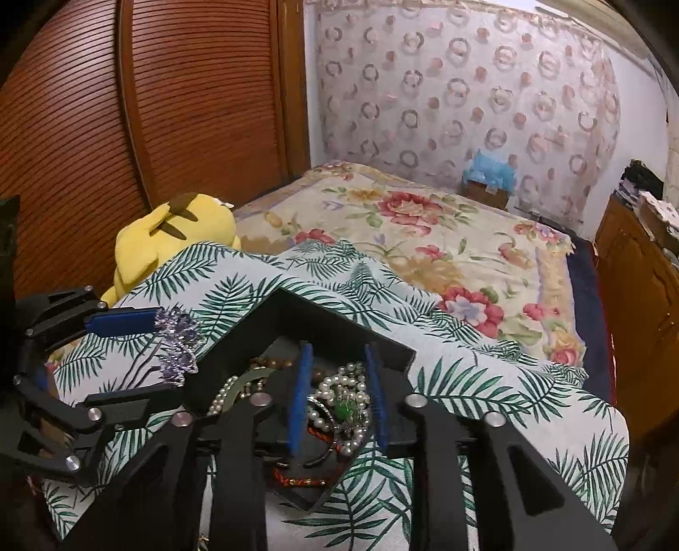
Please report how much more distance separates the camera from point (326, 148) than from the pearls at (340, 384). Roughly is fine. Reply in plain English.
By about 1.86 metres.
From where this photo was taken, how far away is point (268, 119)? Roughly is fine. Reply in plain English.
I'd say 1.00 metres.
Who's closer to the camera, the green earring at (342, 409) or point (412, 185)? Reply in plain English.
That's the green earring at (342, 409).
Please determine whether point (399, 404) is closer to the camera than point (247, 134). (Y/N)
Y
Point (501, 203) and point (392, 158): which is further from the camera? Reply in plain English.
My answer is point (392, 158).
